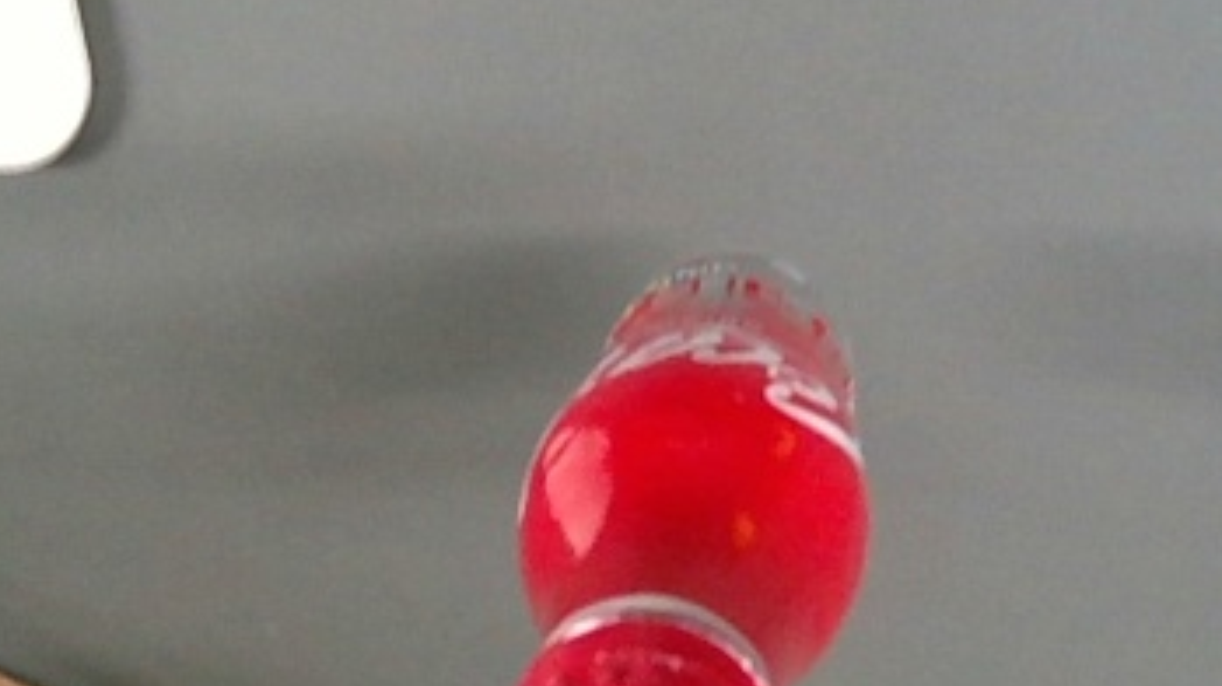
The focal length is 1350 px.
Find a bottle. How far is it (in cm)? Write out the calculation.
Location: (695, 519)
Edges: (524, 576), (844, 610)
Span in pixels = sqrt((844 - 524)^2 + (610 - 576)^2) = 322 px
Actual span: about 4.4 cm
Depth = focal length * actual span / span in pixels = 1350 * 4.4 / 322 = 18.4 cm
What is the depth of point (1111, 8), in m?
0.441
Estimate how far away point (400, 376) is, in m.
0.505
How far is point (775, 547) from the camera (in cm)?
17.4
